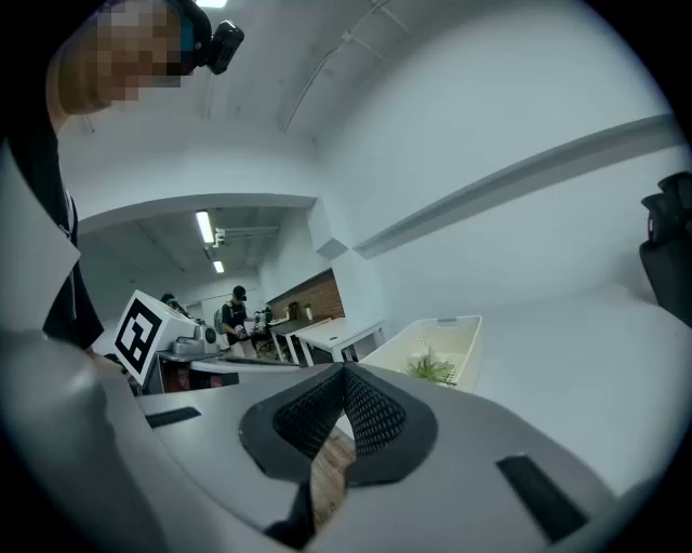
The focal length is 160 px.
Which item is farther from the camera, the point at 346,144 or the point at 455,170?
the point at 346,144

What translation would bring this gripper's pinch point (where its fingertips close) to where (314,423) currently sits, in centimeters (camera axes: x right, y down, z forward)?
(-0.9, 2.2, -3.8)

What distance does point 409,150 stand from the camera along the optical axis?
0.979m

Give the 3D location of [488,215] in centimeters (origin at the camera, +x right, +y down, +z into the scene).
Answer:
(92.0, -41.2, 80.6)

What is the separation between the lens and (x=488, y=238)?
83.4cm

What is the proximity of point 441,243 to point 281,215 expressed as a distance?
2966 millimetres

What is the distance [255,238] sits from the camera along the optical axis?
365.2 centimetres

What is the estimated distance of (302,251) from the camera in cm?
258.8

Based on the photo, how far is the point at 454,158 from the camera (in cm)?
77.2

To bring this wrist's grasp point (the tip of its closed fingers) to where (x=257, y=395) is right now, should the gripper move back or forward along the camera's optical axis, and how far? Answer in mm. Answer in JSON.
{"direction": "back", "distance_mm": 47}

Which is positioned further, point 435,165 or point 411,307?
point 411,307

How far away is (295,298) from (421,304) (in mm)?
2697

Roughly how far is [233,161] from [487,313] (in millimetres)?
2318

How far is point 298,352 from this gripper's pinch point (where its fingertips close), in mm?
2934

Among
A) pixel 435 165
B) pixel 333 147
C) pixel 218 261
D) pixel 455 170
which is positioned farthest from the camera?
pixel 218 261

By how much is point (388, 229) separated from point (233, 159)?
5.398ft

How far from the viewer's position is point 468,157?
2.317 ft

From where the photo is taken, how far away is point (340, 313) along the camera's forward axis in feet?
7.474

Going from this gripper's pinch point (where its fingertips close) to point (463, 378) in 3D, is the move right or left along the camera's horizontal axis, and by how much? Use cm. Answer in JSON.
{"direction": "right", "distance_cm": 23.3}

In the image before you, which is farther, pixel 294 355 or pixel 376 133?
pixel 294 355

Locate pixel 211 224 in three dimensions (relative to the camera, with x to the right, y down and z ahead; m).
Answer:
(-2.590, -1.086, 2.580)

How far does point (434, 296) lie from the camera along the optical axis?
1.200 metres

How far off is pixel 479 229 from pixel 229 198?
6.614 feet

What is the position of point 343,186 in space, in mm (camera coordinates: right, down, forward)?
(-11, -974, 1565)

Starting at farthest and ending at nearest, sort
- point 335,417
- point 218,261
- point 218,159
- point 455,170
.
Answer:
point 218,261, point 218,159, point 455,170, point 335,417

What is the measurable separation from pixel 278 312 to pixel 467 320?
457.6 cm

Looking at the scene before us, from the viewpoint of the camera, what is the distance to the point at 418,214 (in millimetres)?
1112
